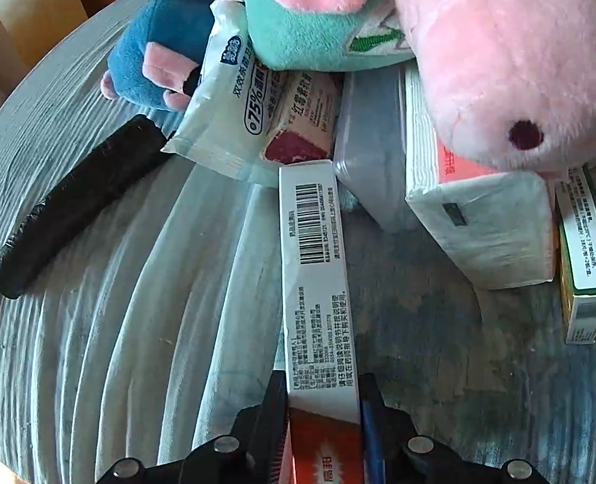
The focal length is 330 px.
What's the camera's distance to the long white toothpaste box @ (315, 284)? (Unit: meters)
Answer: It's roughly 0.11 meters from the lens.
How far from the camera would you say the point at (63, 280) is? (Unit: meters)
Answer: I'd say 0.17 meters.
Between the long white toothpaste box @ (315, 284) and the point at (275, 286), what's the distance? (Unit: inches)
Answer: Looks like 2 inches.
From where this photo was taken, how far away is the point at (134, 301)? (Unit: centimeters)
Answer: It's about 16 centimeters away.
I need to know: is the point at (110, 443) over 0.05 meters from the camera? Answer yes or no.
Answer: Yes
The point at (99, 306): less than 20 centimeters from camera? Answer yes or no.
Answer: Yes
